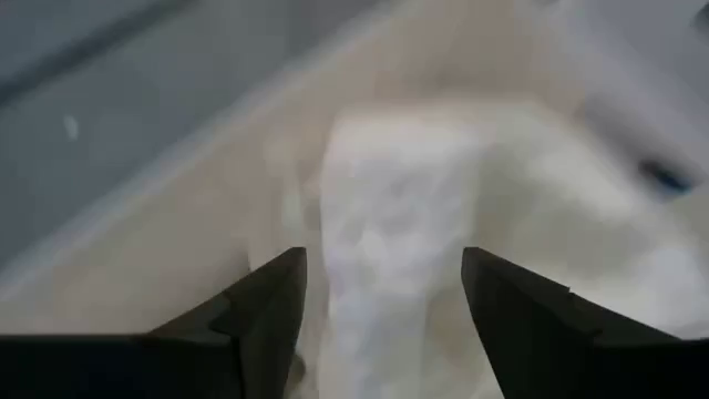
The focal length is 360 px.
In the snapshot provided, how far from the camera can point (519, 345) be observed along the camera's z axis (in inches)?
3.03

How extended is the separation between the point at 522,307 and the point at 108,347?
72 millimetres

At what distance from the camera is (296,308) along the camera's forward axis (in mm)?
91

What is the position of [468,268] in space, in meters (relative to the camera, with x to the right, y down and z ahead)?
(0.031, 0.019, 0.102)

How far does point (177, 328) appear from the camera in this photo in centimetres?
6.0

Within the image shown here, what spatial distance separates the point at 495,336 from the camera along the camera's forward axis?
0.086m

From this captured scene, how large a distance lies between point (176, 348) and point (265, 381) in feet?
0.117

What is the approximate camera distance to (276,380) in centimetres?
7.8

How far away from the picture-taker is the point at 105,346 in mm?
34

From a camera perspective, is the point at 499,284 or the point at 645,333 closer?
the point at 645,333

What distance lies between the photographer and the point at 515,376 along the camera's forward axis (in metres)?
0.078

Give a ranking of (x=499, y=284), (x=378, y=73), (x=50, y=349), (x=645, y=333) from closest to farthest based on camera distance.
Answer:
(x=50, y=349)
(x=645, y=333)
(x=499, y=284)
(x=378, y=73)

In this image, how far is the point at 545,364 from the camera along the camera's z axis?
0.225ft

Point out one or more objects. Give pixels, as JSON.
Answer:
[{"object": "white garment", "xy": [400, 255]}]

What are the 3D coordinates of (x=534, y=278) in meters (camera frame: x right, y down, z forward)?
(0.042, 0.018, 0.084)

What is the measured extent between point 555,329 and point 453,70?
226 millimetres
